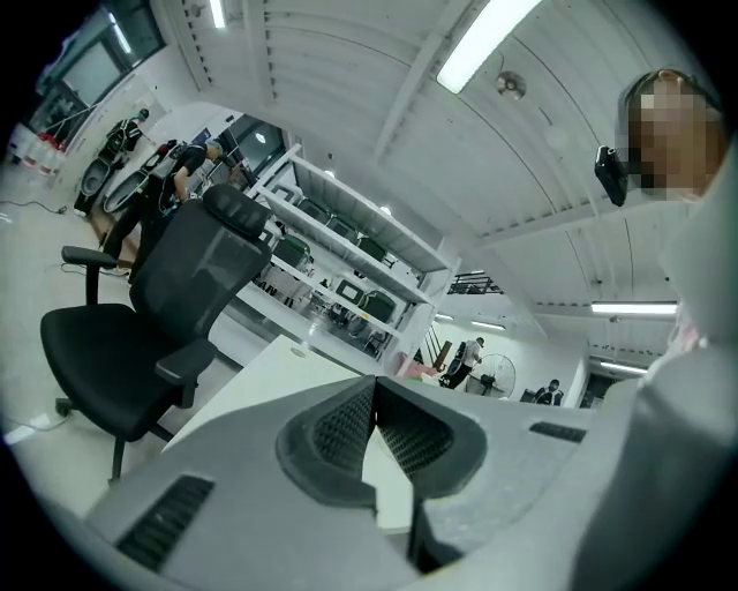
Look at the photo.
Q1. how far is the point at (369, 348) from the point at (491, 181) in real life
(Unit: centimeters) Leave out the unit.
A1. 412.2

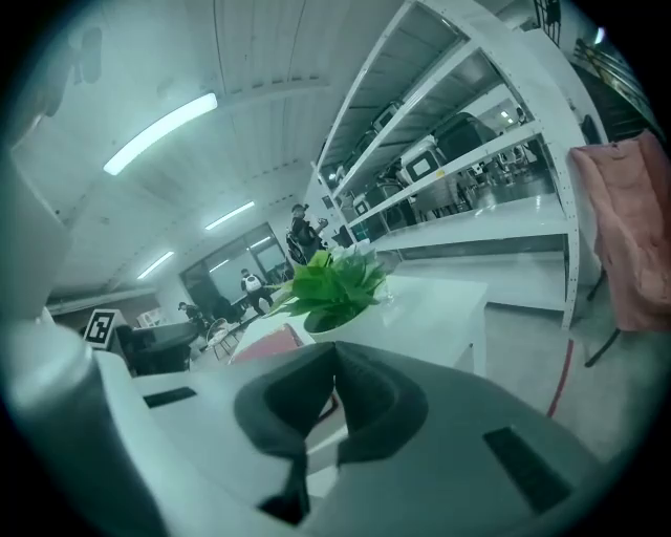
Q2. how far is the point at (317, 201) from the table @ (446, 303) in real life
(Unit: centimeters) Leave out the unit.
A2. 539.8

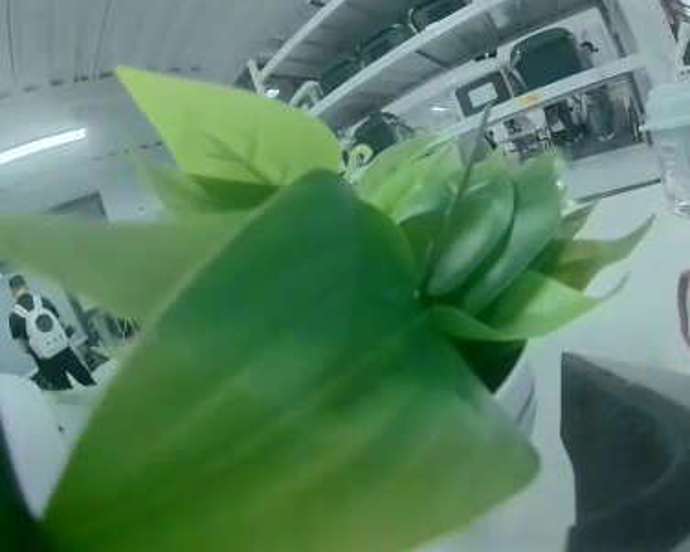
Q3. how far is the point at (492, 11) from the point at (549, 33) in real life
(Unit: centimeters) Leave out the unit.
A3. 25.0

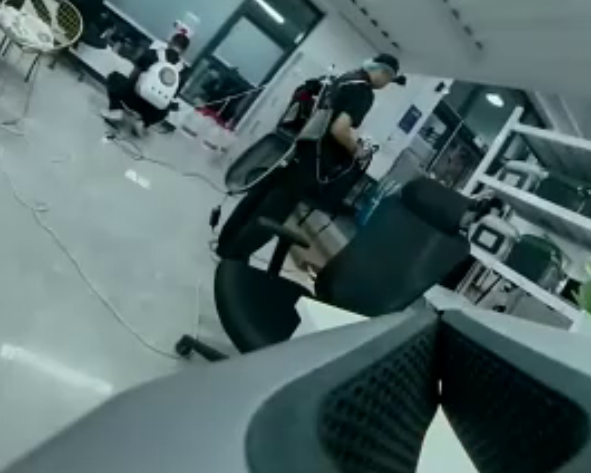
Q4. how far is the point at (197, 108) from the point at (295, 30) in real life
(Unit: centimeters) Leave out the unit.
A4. 169.9

